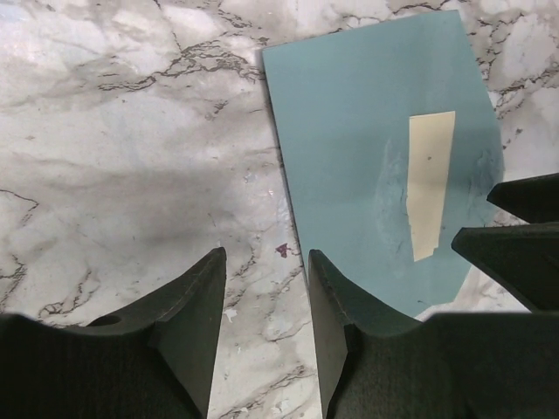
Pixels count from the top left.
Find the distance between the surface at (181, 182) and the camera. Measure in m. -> 0.157 meters
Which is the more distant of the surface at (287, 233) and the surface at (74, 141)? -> the surface at (287, 233)
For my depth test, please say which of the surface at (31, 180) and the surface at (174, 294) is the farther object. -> the surface at (31, 180)
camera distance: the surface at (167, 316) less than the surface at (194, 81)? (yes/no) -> yes
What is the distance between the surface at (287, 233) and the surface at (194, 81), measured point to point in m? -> 0.094 meters
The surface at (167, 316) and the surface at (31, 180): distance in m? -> 0.094 meters
